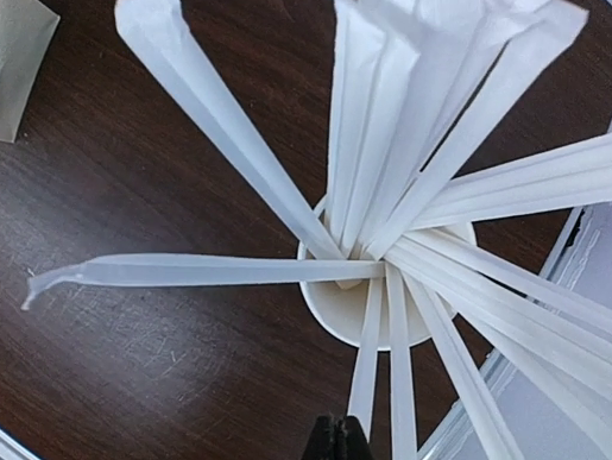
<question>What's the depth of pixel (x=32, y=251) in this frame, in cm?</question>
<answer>Looks like 28cm.</answer>
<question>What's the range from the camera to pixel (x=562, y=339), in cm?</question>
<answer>Roughly 13cm from the viewpoint.</answer>
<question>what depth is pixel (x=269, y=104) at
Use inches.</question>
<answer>I'd estimate 11in.</answer>
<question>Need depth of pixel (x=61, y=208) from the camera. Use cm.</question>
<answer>Maybe 28cm.</answer>
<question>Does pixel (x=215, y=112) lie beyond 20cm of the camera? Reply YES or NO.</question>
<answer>NO</answer>
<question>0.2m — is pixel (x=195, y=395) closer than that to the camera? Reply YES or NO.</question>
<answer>NO</answer>
